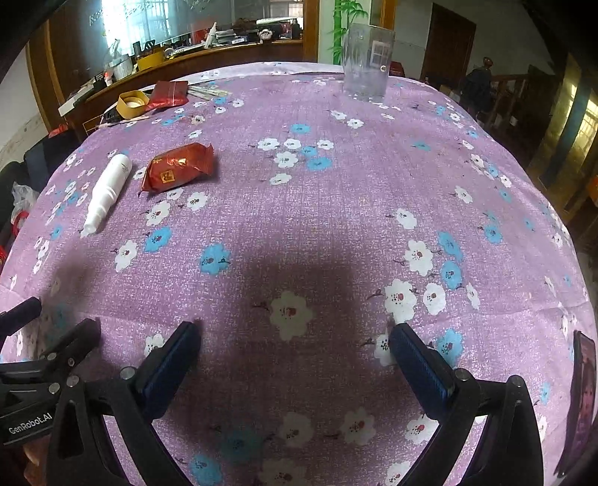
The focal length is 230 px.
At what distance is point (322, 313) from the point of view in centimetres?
11.9

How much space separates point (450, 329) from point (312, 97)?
1.210 ft

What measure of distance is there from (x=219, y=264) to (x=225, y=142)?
0.16m

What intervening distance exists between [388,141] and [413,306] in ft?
0.66

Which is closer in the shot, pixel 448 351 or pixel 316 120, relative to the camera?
pixel 448 351

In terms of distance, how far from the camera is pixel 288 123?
0.806ft

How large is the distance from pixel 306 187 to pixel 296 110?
0.17m

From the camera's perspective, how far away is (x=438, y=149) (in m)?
0.23

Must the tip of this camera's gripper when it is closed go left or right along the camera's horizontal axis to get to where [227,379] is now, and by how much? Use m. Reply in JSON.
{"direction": "left", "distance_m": 0.035}

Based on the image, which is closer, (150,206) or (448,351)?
(448,351)

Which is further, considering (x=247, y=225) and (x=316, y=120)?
(x=316, y=120)

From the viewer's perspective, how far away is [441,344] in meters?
0.11

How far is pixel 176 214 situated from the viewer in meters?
0.16

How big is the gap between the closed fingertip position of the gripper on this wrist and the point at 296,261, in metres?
0.04

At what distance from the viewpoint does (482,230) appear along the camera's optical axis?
154mm

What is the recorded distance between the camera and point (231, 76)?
1.376ft

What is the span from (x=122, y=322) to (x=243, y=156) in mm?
178

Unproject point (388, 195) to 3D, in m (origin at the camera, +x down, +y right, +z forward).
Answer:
(-0.052, 0.076, 0.172)

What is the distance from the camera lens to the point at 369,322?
0.380 ft

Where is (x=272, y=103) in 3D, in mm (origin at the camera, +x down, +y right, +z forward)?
(-233, -34, 287)

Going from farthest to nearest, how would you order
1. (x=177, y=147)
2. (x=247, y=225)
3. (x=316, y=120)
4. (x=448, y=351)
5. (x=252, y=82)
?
(x=252, y=82)
(x=316, y=120)
(x=177, y=147)
(x=247, y=225)
(x=448, y=351)

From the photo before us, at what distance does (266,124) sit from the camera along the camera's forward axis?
0.24 m

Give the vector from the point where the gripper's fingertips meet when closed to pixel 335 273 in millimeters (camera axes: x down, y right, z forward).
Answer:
(-28, 23, 3)

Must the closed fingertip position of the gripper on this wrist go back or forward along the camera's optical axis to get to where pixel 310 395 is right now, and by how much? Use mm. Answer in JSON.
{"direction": "back", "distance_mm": 33}

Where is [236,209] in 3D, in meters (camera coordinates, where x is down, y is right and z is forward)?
(-0.036, -0.043, 0.163)

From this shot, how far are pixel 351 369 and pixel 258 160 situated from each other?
0.612 feet

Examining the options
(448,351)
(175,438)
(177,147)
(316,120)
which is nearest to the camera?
(175,438)
